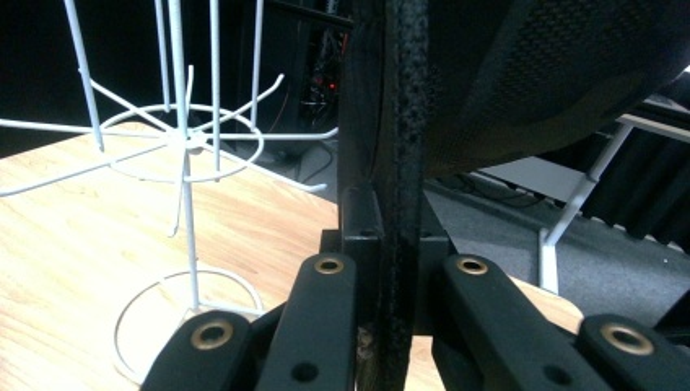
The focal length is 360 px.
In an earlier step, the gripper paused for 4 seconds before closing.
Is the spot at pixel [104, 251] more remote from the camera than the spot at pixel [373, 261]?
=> yes
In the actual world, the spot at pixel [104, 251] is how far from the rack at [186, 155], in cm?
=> 25.8
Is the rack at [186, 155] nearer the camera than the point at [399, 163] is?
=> no
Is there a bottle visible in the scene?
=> No, there is not.
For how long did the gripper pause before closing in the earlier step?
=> 4 seconds.
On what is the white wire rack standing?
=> On the wooden tabletop.
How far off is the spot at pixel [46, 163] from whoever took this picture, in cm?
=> 50.3
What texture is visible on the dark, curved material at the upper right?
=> It has a fine, mesh-like texture.
